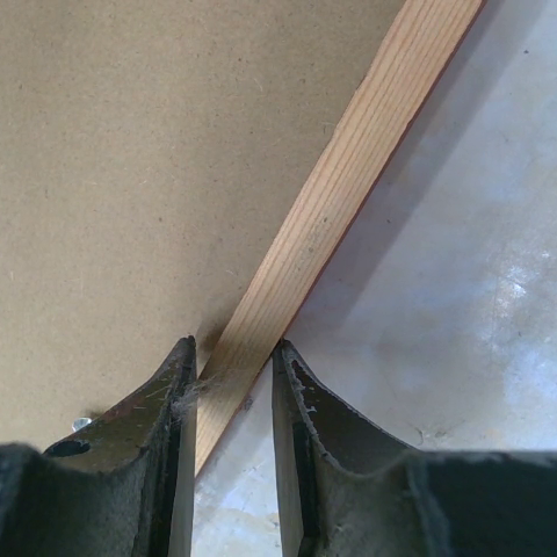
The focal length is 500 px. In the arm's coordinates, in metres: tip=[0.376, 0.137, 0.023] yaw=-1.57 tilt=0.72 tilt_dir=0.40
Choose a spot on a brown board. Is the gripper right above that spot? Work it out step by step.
Brown board: at (38, 159)
Where the gripper would land: (240, 351)
Offset right in the picture ≈ -0.067 m
Offset up in the picture ≈ 0.056 m
Picture right, in the arm's axes = (cos(yaw), sin(yaw)) = (cos(-1.57), sin(-1.57)) = (0.001, -1.000)
Picture up, in the arm's axes = (-sin(yaw), cos(yaw)) = (1.000, 0.001)
Move = offset right * picture right + offset up * picture up = -0.067 * (0.001, -1.000) + 0.056 * (1.000, 0.001) = (0.056, 0.067) m
New position = tip + move = (0.376, 0.137) + (0.056, 0.067) = (0.432, 0.204) m
Length of the move = sqrt(0.056^2 + 0.067^2) = 0.087 m
Lined up (within 0.02 m)? 0.087 >= 0.02, so no
